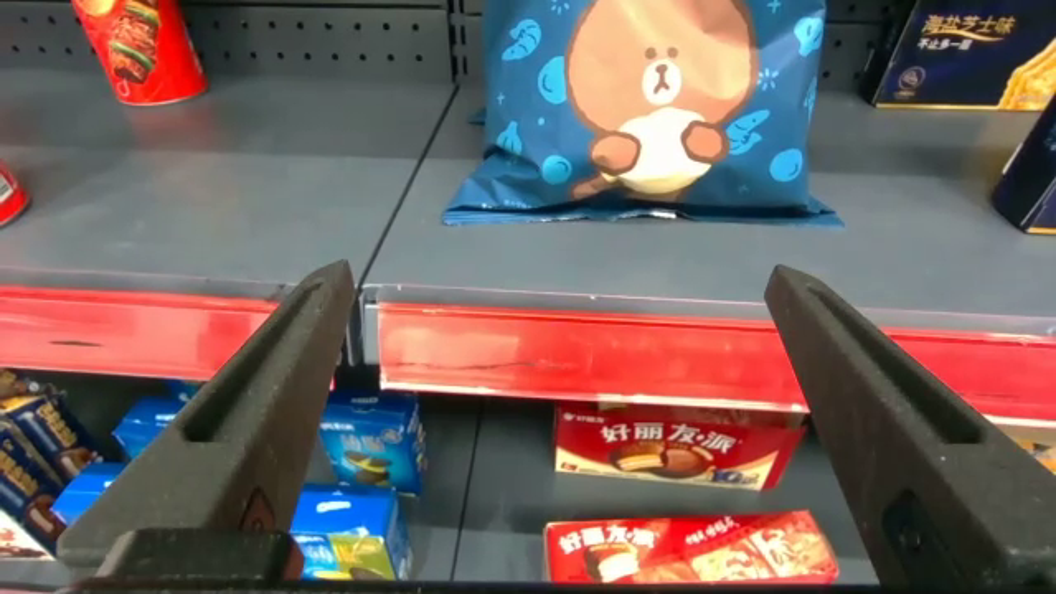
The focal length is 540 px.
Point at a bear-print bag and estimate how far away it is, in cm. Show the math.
Pixel: (654, 91)
Edges: (485, 112), (810, 112)
Size in the image = 810 - 485 = 325 px
Physical size ~ 17.2 cm
Distance = focal length * physical size / size in the image = 540 * 17.2 / 325 = 28.6 cm
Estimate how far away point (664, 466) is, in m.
0.633
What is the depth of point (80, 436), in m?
0.598
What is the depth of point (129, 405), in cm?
62.7
